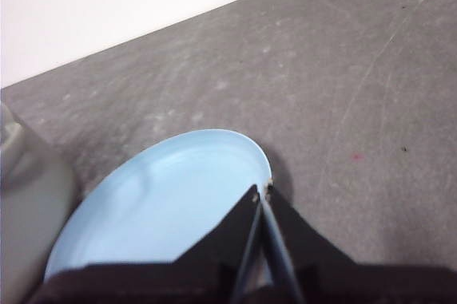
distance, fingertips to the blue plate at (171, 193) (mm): 232
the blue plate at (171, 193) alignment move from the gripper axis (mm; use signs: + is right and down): -86, 114
